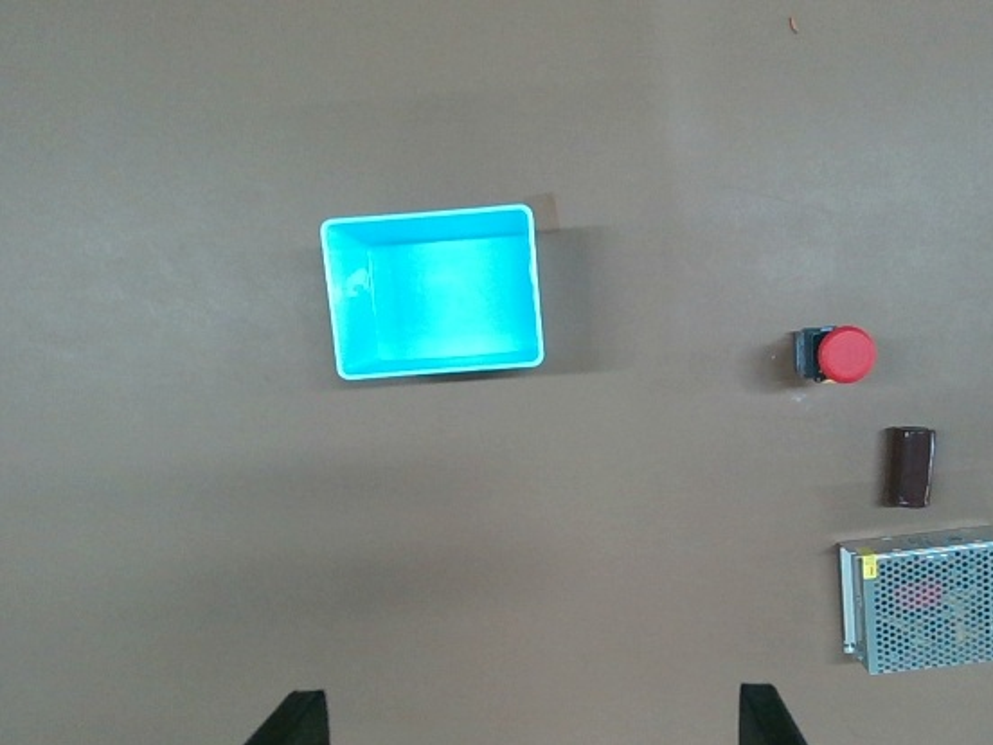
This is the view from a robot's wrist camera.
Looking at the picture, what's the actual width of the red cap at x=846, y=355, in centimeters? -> about 4.0cm
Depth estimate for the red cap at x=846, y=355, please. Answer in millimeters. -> about 475mm
